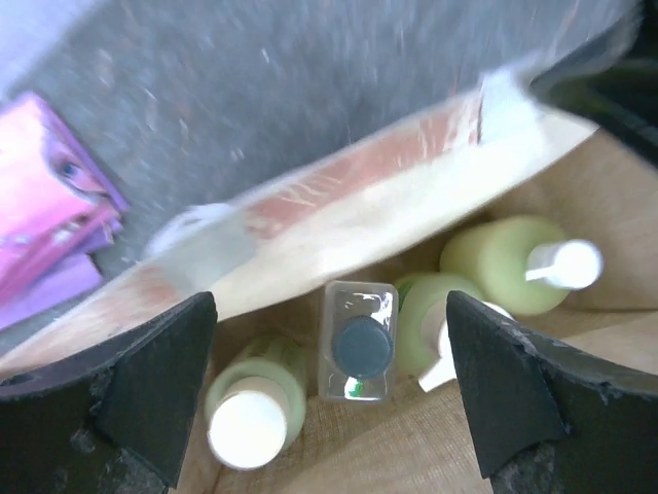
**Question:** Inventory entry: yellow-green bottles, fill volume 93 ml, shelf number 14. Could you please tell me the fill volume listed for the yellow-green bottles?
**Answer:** 93 ml

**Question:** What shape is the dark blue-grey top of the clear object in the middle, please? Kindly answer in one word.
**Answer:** Round

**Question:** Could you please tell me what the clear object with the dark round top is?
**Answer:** A clear bottle

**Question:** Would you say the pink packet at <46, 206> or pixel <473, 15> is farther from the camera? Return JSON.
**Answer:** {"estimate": "pixel <473, 15>"}

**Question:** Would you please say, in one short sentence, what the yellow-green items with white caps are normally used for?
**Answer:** They are normally used for holding liquids.

